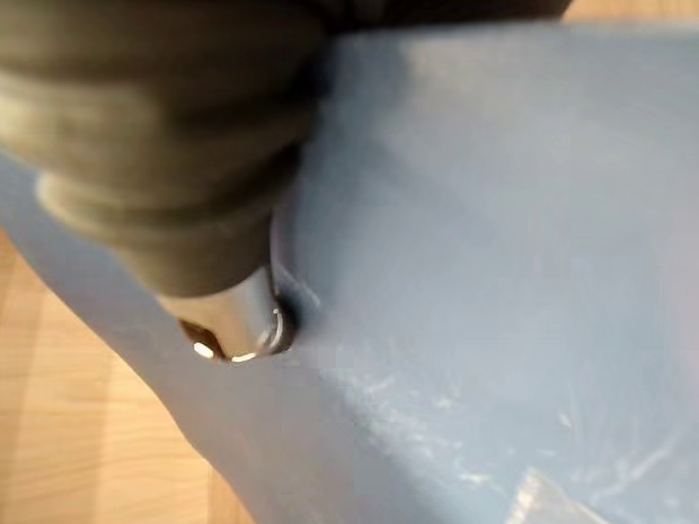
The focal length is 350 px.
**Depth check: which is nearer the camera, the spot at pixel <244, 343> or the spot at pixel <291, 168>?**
The spot at pixel <291, 168>.

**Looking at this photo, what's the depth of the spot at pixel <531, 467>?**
8.5 centimetres.

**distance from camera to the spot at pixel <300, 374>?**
12.4 centimetres.

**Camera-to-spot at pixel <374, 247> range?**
9.0 centimetres.

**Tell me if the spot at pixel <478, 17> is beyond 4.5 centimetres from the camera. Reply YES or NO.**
YES.

